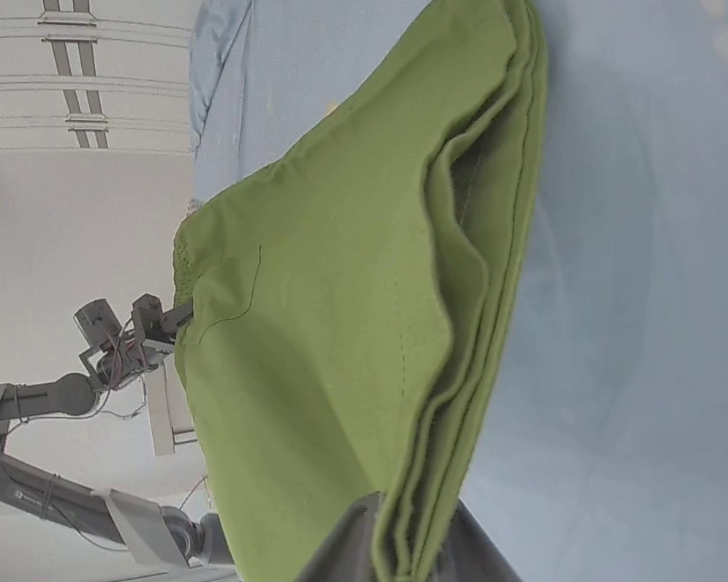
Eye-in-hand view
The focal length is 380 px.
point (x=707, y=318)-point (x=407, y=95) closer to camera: Point (x=707, y=318)
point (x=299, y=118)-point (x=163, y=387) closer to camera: Point (x=299, y=118)
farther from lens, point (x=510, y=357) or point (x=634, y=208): Point (x=510, y=357)
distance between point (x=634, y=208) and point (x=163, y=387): 369.5 cm
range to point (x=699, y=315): 9.0 cm
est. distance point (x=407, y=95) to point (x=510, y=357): 14.0 cm
